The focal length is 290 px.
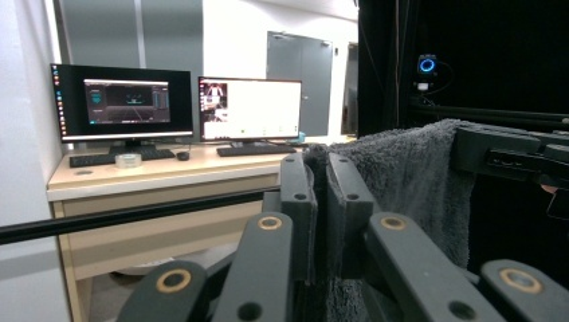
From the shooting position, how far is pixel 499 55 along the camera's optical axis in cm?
108.7

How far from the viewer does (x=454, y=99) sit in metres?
1.261

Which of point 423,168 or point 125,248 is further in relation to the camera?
point 125,248

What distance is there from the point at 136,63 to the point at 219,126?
0.577 m

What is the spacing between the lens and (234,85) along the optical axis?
64.30 inches

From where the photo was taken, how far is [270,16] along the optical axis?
466.0cm

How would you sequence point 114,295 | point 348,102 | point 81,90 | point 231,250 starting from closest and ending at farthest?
point 81,90 < point 114,295 < point 231,250 < point 348,102

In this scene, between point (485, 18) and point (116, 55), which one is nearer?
point (485, 18)

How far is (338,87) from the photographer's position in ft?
18.872

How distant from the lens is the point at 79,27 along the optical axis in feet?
4.815

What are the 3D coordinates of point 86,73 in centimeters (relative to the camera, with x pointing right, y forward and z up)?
(-91.8, 133.7, 40.8)

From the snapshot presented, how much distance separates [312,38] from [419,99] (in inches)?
172.57

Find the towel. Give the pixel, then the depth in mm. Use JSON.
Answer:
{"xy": [408, 176], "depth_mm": 166}

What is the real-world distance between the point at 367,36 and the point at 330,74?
15.089 feet

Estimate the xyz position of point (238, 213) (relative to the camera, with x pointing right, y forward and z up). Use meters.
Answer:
(-0.234, 1.457, -0.264)

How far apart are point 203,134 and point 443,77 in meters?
1.235

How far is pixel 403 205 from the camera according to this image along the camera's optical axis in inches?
6.60

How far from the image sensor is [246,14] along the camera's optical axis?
14.570 feet
